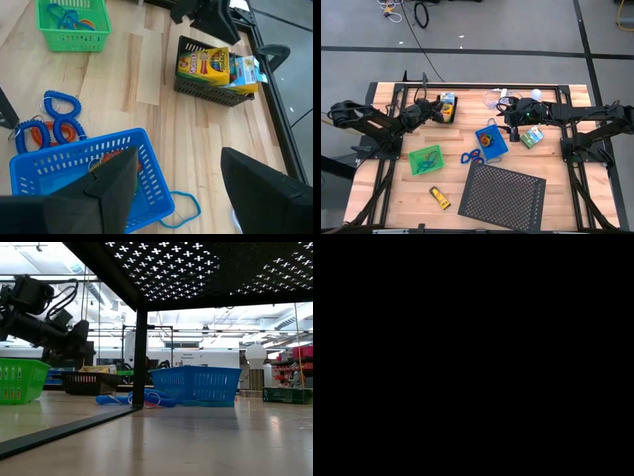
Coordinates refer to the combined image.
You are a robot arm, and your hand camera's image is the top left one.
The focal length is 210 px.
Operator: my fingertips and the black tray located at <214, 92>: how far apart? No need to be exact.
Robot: 0.31 metres
